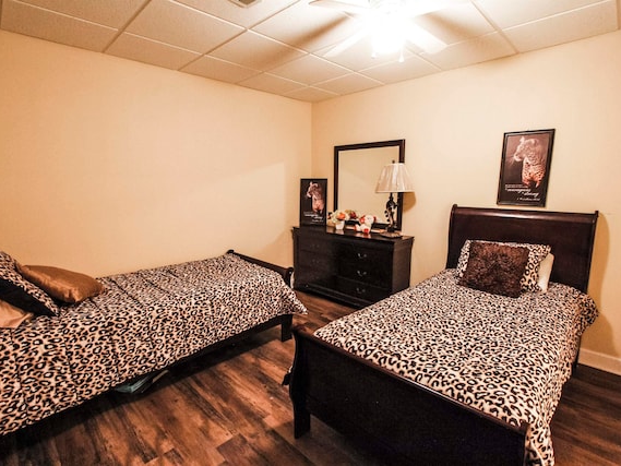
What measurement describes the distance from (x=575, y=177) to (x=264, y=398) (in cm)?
284

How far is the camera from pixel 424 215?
339cm

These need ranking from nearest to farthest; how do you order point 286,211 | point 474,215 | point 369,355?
point 369,355
point 474,215
point 286,211

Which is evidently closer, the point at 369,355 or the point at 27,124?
the point at 369,355

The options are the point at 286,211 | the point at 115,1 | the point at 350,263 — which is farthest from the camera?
the point at 286,211

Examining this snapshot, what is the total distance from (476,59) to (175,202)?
3034 millimetres

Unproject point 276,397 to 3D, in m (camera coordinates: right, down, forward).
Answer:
(-0.23, 1.12, 2.18)

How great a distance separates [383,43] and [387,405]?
6.58ft

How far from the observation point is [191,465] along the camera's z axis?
1.66 m

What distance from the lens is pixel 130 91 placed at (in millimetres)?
2822

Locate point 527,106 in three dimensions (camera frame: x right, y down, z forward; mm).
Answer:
(1781, -1037, 2645)

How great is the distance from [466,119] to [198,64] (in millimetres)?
2508

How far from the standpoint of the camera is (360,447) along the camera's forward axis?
157cm

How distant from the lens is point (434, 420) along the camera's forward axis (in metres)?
1.31

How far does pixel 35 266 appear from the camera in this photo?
214 cm

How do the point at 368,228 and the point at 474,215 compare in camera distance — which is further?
the point at 368,228

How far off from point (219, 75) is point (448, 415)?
10.9ft

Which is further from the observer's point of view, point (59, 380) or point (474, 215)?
point (474, 215)

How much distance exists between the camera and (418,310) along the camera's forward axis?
6.85ft

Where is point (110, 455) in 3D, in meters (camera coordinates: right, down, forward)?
(-1.06, 1.19, 1.72)

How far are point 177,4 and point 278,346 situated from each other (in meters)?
2.60

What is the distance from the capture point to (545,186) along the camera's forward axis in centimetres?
262

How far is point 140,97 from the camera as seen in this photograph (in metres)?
2.88
